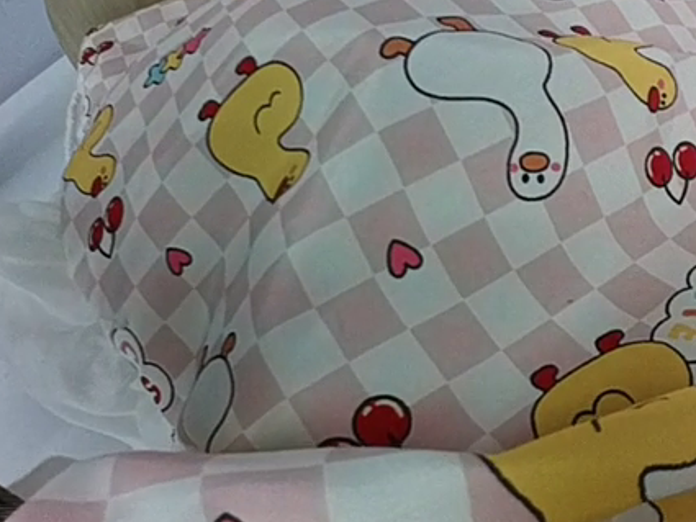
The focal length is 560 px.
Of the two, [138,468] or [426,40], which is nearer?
[138,468]

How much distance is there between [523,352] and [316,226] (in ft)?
0.20

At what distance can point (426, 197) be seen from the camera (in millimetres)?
142

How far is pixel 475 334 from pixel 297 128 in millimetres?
76

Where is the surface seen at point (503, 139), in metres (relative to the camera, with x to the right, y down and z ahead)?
(0.041, -0.033, 0.145)

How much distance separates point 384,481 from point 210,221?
0.403 ft

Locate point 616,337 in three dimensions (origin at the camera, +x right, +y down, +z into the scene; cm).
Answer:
(6.7, 2.0, 12.9)

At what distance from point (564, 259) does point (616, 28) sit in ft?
0.32

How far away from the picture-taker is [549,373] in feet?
0.42

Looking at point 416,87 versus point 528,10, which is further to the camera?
point 528,10

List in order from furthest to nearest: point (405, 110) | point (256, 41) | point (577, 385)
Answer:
point (256, 41) > point (405, 110) > point (577, 385)

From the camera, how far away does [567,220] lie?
14.6 centimetres

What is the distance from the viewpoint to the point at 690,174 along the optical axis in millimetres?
155

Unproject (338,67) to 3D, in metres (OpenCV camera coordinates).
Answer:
(-0.003, -0.055, 0.154)

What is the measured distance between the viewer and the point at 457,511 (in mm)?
71

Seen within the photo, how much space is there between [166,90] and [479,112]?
119 millimetres

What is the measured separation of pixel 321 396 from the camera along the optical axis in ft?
0.42

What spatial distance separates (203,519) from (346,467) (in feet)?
0.07

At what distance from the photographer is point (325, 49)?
0.16 metres

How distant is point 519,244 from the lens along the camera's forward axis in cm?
14.4

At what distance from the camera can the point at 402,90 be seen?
5.76 inches

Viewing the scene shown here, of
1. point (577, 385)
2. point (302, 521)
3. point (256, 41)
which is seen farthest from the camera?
point (256, 41)

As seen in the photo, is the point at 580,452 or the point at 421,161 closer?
the point at 580,452
